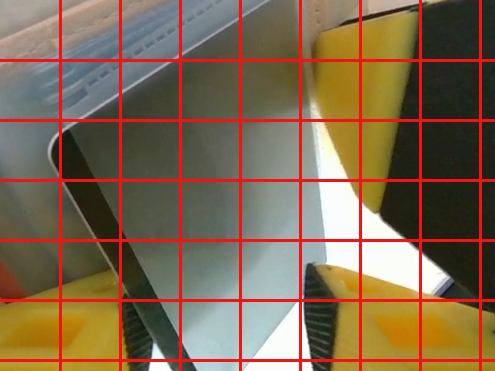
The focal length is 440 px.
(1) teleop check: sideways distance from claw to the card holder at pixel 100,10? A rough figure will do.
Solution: left by 2 centimetres
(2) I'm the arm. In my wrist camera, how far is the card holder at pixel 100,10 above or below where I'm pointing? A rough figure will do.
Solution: up by 6 centimetres
